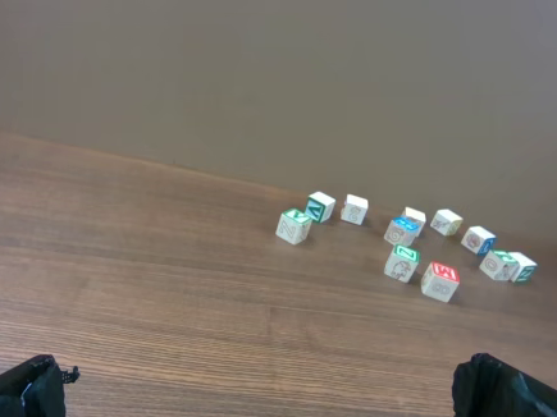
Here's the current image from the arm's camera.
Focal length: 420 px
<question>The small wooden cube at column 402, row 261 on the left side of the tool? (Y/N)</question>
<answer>N.</answer>
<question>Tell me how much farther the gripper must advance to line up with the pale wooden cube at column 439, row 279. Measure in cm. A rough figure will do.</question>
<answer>About 33 centimeters.</answer>
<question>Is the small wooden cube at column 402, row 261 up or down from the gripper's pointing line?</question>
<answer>Down.</answer>
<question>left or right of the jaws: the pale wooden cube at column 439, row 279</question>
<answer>Right.</answer>
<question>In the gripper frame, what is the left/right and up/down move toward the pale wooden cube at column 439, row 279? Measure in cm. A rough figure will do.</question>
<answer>Right 20 centimeters, then down 18 centimeters.</answer>
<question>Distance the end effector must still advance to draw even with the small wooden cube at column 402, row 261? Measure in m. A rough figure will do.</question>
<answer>About 0.35 meters.</answer>
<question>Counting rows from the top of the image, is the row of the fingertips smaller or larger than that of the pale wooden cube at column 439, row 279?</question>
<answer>Larger.</answer>
